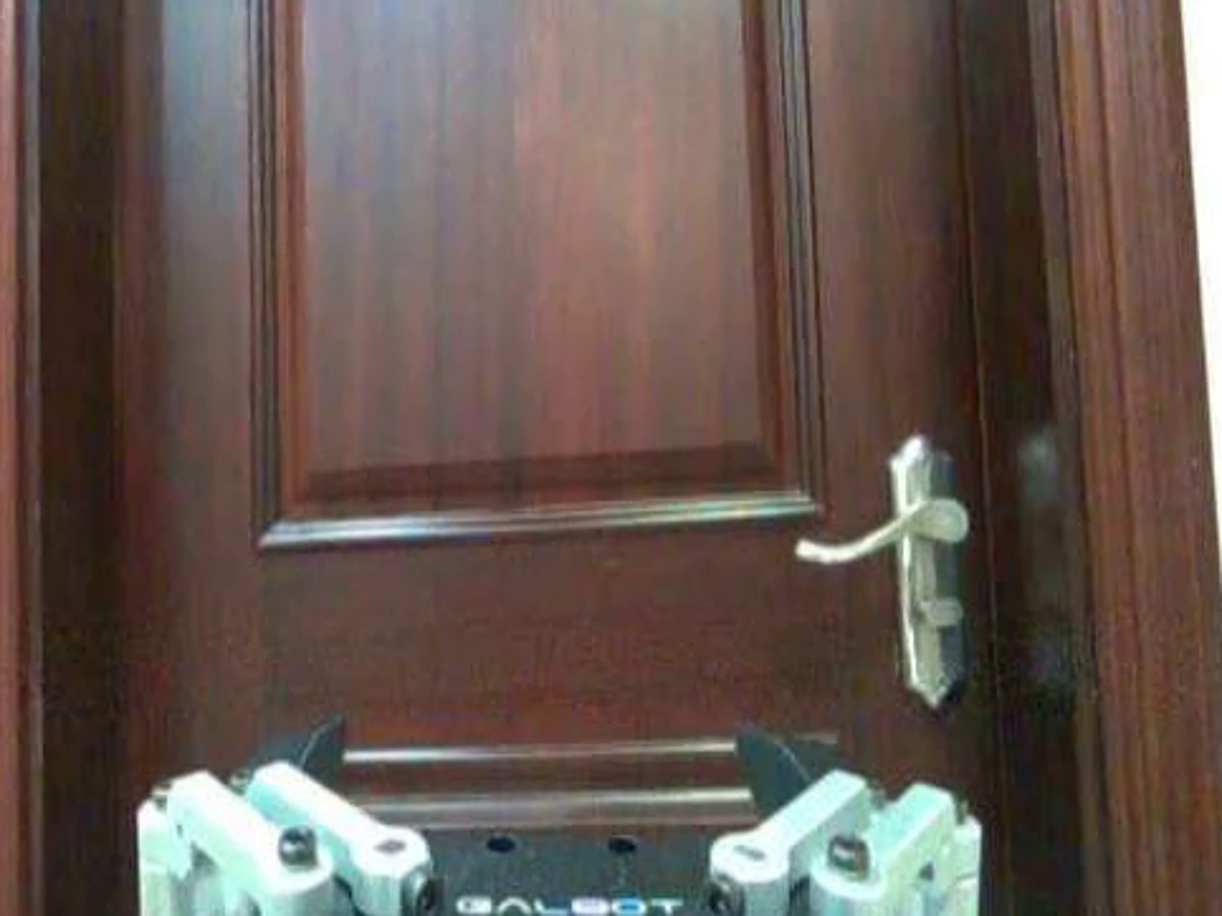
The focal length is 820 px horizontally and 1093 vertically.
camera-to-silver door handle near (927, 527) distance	578 mm.
